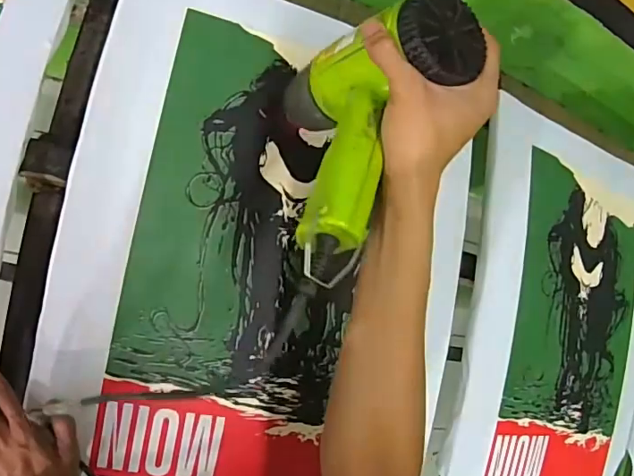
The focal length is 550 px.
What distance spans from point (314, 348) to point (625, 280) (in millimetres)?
608

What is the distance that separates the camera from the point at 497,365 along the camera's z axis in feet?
2.256

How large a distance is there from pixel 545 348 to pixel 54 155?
0.685 metres

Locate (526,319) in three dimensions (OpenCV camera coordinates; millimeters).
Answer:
(291, 109, 716)

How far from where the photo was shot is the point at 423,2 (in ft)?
1.109

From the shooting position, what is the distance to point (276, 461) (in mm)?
545

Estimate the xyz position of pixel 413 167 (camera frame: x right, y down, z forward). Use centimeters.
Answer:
(6.3, -4.6, 35.4)

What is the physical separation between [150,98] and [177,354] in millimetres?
246

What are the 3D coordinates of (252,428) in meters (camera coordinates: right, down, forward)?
(-0.062, 0.193, 0.534)

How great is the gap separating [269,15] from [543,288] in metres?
0.512

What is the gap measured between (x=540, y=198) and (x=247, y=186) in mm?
438

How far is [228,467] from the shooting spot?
0.522 m

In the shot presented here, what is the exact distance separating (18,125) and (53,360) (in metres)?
0.221

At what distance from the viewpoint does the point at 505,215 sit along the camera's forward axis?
702 millimetres

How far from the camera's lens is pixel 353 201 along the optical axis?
1.130ft

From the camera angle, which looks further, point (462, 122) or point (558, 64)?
point (558, 64)

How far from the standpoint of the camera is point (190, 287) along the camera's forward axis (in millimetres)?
513

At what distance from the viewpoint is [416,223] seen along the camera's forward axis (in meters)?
0.365

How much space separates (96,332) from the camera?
18.47 inches
